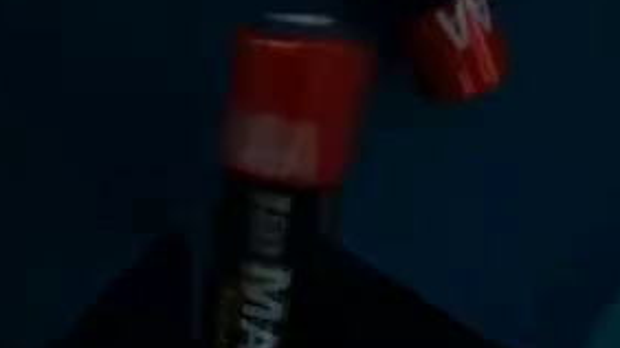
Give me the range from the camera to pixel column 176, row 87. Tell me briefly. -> Close to 10.5 centimetres.
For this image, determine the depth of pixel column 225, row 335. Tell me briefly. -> 8.7 centimetres.
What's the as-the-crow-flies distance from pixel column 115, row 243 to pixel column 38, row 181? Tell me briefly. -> roughly 1.6 centimetres
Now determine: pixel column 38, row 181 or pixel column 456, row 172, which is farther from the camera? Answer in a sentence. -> Pixel column 456, row 172 is farther.
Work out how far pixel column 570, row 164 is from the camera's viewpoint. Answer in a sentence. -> It's roughly 13.5 centimetres from the lens.
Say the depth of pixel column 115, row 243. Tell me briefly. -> Looks like 11.2 centimetres.
